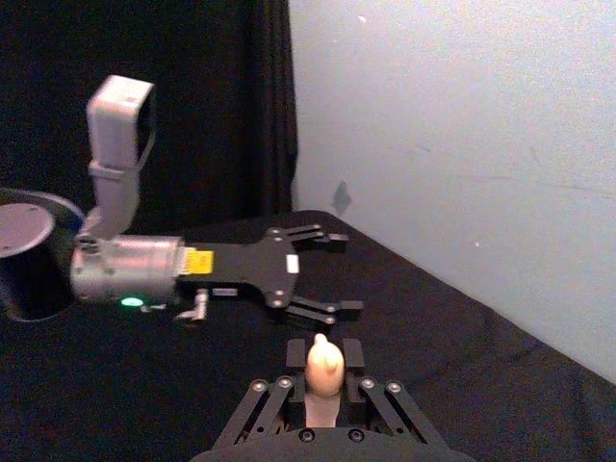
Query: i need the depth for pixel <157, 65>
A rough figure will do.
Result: 32 inches
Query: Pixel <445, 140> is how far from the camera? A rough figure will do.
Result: 20 inches
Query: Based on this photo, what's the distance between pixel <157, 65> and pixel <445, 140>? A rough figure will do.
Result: 25 inches
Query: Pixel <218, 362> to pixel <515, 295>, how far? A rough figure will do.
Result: 14 inches
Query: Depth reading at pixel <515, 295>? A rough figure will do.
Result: 18 inches
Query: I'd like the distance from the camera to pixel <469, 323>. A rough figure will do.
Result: 18 inches
